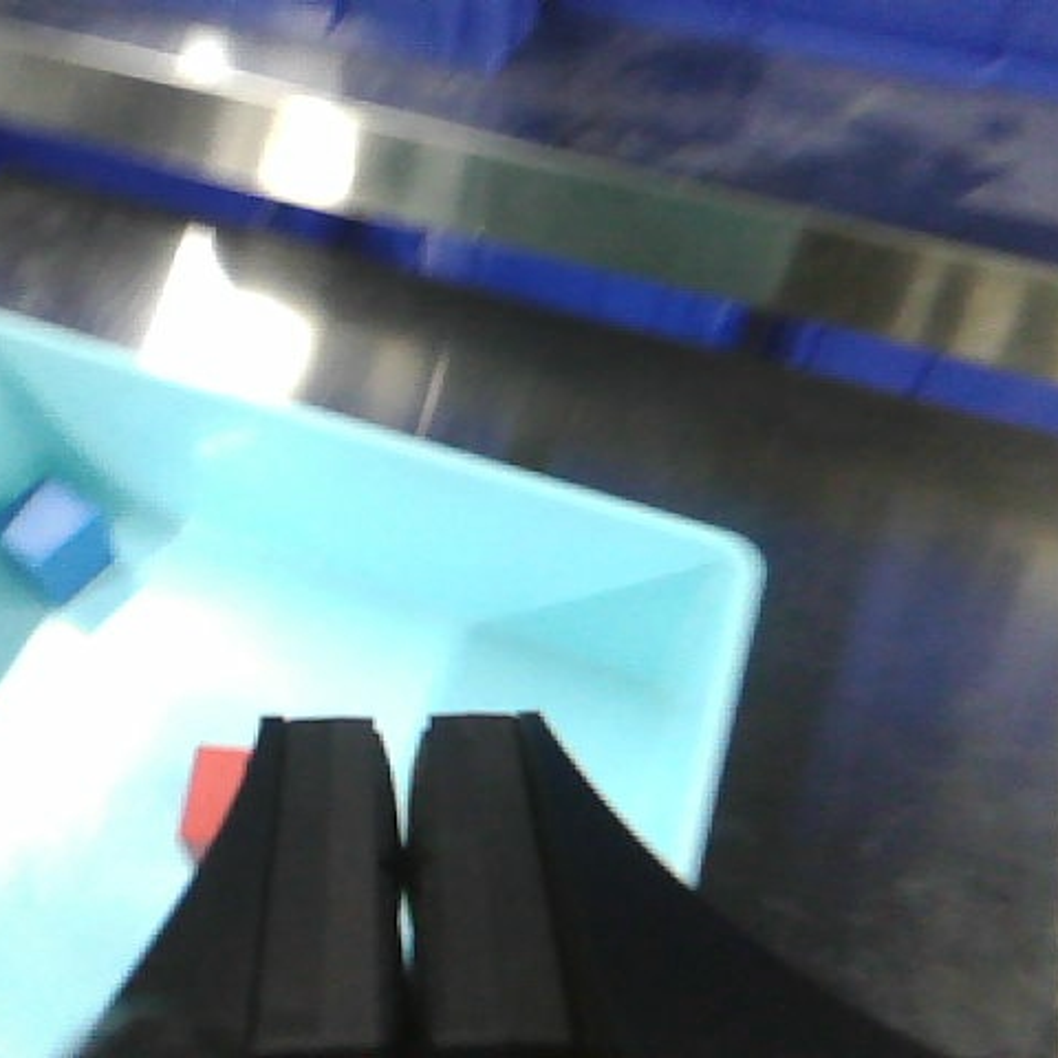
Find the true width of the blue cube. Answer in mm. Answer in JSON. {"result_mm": 41}
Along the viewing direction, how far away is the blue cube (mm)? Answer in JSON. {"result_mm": 458}
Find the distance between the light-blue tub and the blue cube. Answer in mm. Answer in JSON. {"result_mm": 249}
